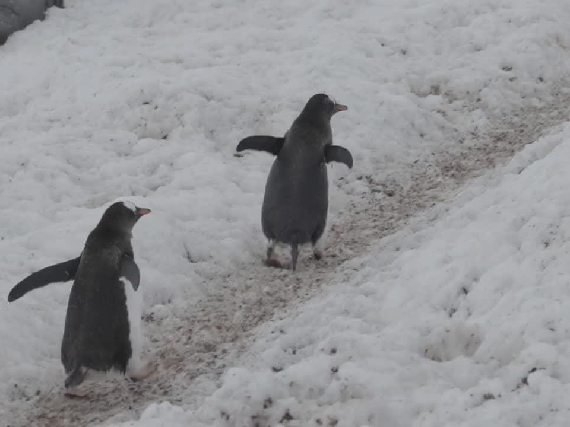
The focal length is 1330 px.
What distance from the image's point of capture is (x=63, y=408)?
358 inches

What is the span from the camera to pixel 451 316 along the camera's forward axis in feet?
27.8

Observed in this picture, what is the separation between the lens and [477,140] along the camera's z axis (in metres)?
15.4

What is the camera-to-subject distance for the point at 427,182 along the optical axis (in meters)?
14.1

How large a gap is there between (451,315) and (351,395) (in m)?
1.46

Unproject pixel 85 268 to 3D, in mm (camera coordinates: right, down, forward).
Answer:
(-1412, 392, 9424)

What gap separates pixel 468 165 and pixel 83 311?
6.31 meters

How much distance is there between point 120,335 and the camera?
9.18 m

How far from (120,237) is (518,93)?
27.2 feet

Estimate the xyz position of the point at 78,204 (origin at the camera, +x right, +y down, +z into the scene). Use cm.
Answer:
(-206, -9, 1334)

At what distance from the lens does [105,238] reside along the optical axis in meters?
9.73

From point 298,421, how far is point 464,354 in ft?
3.80

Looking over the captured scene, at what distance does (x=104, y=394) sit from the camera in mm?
9320

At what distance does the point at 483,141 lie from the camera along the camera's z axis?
15.3 meters

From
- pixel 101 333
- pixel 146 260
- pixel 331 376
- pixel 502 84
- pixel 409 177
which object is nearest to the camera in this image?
pixel 331 376

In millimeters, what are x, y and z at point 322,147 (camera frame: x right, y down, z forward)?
(354, -621, 12465)

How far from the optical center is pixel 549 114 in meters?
15.8

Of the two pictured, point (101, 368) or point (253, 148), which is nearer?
point (101, 368)

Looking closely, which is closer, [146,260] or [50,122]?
[146,260]

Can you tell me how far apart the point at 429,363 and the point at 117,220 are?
10.8 ft

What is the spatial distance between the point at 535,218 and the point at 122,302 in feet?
9.80

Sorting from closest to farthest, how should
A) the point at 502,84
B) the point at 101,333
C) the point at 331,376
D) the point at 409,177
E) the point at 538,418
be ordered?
the point at 538,418, the point at 331,376, the point at 101,333, the point at 409,177, the point at 502,84

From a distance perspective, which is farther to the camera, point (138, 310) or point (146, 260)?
point (146, 260)
